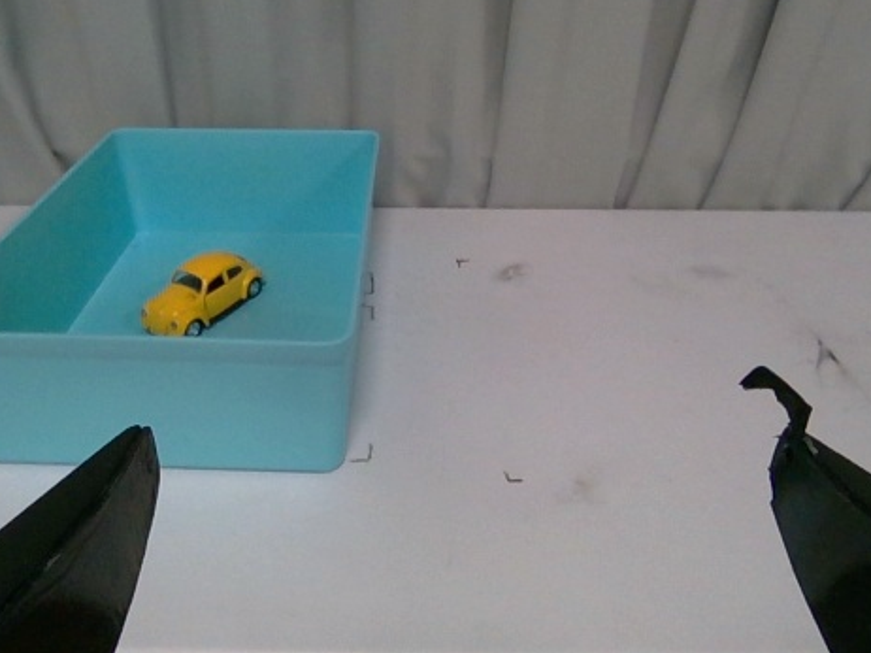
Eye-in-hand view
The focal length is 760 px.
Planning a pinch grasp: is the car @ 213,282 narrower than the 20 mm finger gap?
no
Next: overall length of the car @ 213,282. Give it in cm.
I make the car @ 213,282 about 9.1 cm.
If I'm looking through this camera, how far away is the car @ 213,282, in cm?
Around 54.0 cm.
